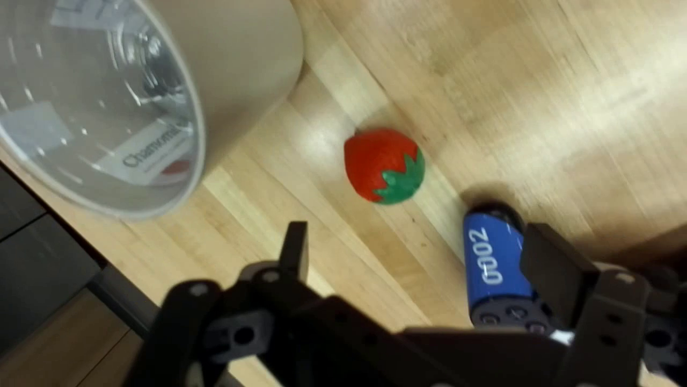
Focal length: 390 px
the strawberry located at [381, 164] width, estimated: 45 mm
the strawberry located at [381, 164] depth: 210 mm
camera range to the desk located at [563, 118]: 208 mm
